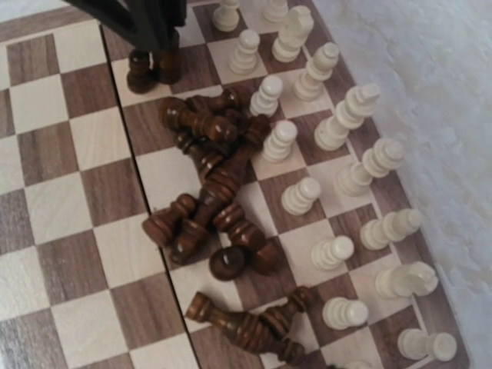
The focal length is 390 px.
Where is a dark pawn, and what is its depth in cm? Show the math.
Position in the image: (141, 80)
Edges: (128, 71), (151, 71)
Size in the image = 151 - 128 = 23 px
Physical size ~ 1.2 cm
Distance = focal length * physical size / size in the image = 390 * 1.2 / 23 = 20.3 cm
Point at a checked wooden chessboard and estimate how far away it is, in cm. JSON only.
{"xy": [101, 295], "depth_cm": 17.6}
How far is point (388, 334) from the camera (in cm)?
19.5
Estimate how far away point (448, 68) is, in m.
0.298
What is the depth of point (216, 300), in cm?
18.5
